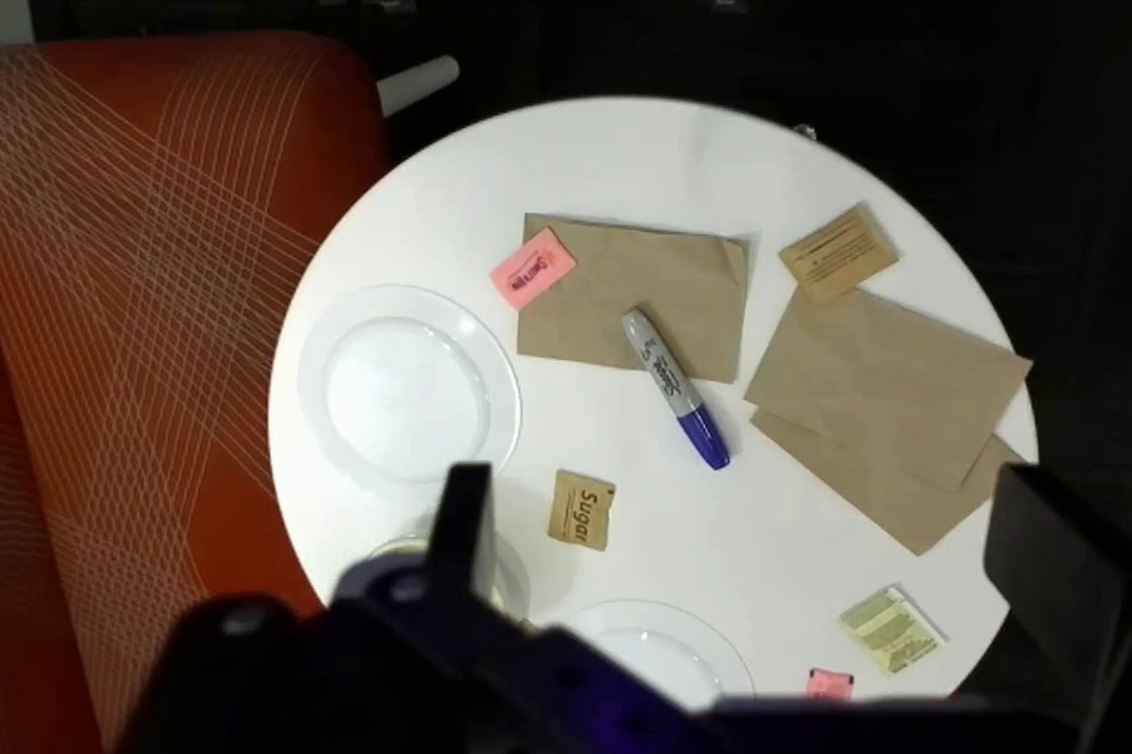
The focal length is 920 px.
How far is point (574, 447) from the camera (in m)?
0.719
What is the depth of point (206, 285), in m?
1.017
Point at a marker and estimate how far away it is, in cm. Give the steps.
Position in the image: (644, 338)
Edges: (628, 311), (725, 466)
Size in the image = sqrt((725 - 628)^2 + (466 - 311)^2) = 183 px
Real size: about 14.0 cm
Distance from the camera = focal length * real size / size in the image = 920 * 14.0 / 183 = 70.4 cm
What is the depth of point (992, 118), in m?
1.288
